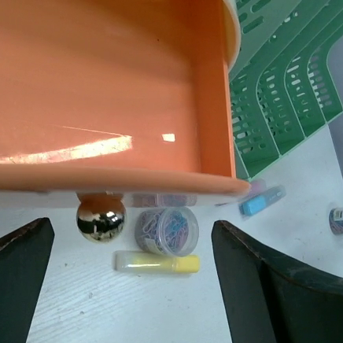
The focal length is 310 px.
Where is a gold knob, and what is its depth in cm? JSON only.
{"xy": [101, 218], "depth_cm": 13.3}
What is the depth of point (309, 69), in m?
0.565
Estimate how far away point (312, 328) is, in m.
0.063
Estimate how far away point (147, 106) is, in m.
0.193
